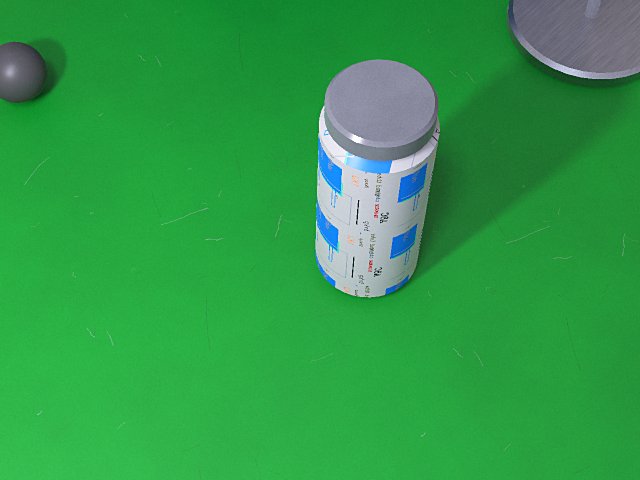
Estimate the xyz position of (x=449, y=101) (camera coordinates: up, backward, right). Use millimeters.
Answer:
(93, -751, 87)

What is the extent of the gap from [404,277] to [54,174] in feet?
0.772

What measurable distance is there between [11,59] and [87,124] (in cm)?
6.3

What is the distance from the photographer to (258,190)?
2.324 feet

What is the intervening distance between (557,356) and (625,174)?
145 mm

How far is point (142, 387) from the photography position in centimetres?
63.2

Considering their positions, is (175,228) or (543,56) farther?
(543,56)

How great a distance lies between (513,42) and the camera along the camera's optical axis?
77.6 centimetres

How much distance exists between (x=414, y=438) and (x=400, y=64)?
206 mm

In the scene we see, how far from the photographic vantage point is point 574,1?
78.5cm

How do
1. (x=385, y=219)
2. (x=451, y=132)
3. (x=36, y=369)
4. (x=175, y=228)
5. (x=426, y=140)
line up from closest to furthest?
(x=426, y=140), (x=385, y=219), (x=36, y=369), (x=175, y=228), (x=451, y=132)

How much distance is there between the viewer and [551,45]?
762 mm

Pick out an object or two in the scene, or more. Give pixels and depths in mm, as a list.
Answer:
- ball (21, 72): 714 mm

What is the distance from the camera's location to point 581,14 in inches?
30.64

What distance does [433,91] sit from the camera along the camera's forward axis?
560 mm

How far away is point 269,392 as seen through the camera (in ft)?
2.074

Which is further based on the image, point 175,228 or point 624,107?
point 624,107

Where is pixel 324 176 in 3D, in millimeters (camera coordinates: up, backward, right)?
(34, -587, 2)
